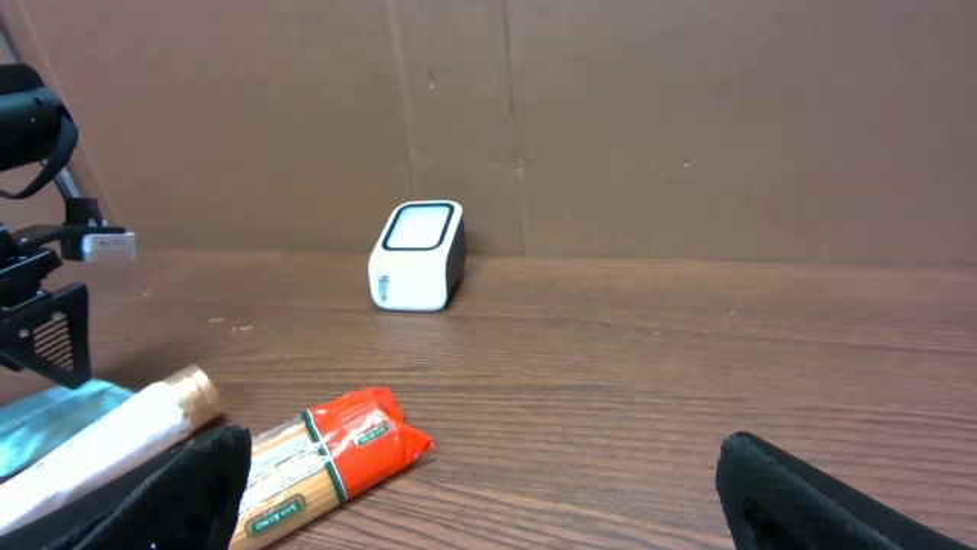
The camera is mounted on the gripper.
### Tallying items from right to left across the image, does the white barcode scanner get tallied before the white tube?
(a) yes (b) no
a

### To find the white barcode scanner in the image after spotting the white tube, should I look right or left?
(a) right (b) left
a

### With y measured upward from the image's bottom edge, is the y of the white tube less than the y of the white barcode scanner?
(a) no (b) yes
b

